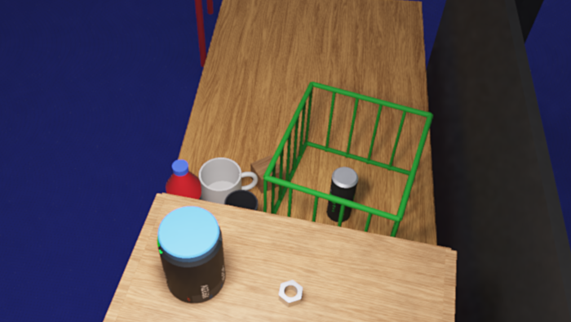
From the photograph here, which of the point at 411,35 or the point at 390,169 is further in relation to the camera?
the point at 411,35

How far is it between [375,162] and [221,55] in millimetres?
538

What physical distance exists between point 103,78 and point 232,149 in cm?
138.1

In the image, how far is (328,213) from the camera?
129.6 centimetres

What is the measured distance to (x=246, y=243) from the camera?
37.13 inches

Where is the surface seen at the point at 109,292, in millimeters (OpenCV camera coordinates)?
(-578, 431, 1934)

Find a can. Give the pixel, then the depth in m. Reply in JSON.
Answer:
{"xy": [343, 190], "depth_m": 1.206}

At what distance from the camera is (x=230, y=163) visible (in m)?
1.302

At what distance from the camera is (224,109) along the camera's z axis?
1508mm

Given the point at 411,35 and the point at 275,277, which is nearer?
the point at 275,277

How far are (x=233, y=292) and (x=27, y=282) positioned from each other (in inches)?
52.41

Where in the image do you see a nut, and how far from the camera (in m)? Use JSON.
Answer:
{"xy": [290, 300], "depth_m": 0.865}

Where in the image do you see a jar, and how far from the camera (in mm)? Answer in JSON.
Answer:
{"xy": [192, 254], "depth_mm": 774}

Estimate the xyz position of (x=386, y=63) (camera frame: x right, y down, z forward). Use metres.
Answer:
(0.272, -0.263, 1.638)

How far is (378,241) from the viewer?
3.133 feet

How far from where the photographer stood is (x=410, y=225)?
1.303m

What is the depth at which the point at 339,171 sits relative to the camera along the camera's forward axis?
1.221 meters

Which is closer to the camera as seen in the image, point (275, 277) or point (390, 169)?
point (275, 277)

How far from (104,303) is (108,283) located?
0.233ft

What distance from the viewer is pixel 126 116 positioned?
2.440 meters

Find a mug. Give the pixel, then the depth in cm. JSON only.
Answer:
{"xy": [222, 179], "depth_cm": 135.2}
